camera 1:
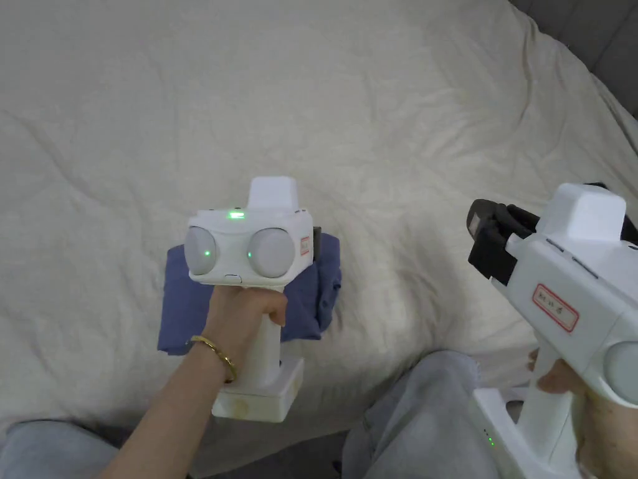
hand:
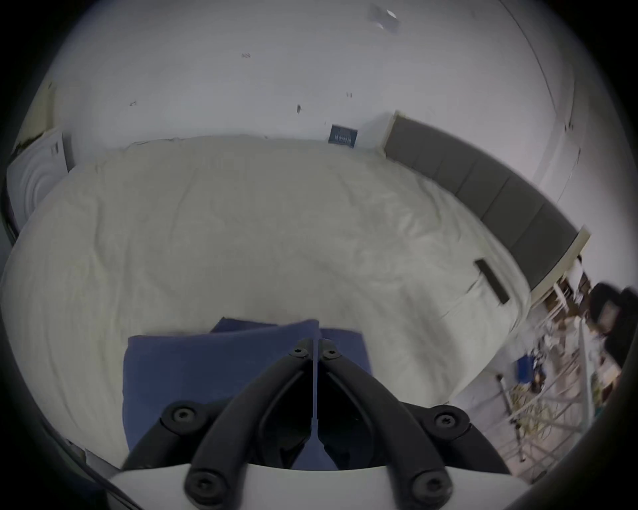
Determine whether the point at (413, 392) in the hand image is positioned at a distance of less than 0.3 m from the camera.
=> Yes
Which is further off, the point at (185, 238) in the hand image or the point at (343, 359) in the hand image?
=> The point at (185, 238) in the hand image
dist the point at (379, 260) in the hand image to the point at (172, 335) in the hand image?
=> 0.298 m
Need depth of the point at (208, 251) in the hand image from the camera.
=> 0.233 m
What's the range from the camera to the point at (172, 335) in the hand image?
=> 0.150 m
